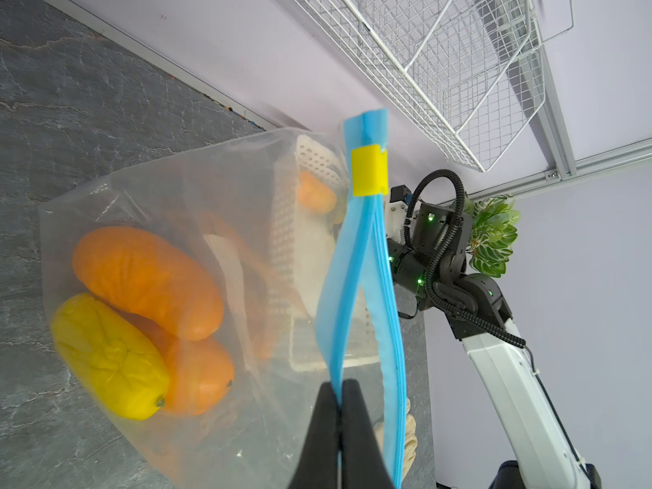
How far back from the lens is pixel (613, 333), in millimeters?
567 mm

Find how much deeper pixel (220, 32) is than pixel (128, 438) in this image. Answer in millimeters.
86 mm

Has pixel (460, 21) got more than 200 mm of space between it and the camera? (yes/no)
yes

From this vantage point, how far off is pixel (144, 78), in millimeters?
373 mm

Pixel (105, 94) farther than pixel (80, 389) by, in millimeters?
59 mm

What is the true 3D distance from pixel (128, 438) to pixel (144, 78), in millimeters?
409 mm

